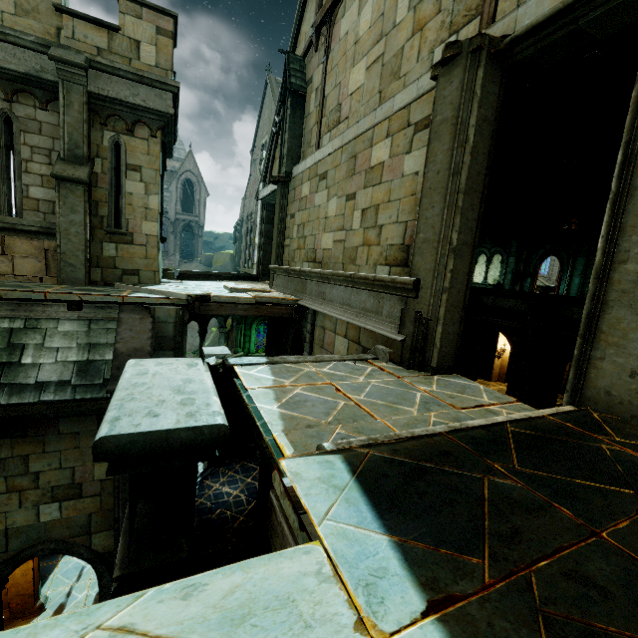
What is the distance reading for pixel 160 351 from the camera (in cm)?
721

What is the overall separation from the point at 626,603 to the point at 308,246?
9011 mm

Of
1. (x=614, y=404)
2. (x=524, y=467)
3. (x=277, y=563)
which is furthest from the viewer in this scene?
(x=614, y=404)

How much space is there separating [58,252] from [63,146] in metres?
2.37

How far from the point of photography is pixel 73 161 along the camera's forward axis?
286 inches

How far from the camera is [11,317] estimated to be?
601 cm

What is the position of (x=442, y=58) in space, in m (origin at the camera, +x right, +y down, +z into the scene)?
(1.64, -3.48, 4.25)

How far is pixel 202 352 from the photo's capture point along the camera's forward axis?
3988mm

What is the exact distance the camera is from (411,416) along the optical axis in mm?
3127

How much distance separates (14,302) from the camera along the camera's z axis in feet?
20.2

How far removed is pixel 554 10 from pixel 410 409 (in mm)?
4549

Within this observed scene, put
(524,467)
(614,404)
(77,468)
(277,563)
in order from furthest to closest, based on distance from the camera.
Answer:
(77,468), (614,404), (524,467), (277,563)

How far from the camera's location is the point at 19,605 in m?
9.01

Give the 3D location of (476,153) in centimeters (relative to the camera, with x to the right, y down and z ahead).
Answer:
(210, -222, 426)

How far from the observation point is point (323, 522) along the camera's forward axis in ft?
4.04

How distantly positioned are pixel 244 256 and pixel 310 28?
3236cm

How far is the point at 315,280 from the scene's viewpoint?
311 inches

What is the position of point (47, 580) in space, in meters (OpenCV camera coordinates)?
(-8.70, 8.38, 10.21)

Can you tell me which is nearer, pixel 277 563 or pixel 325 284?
pixel 277 563

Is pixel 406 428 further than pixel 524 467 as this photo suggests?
Yes

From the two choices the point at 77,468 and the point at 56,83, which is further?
the point at 56,83

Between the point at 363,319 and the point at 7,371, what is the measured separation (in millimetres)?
6389

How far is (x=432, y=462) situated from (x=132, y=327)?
678cm
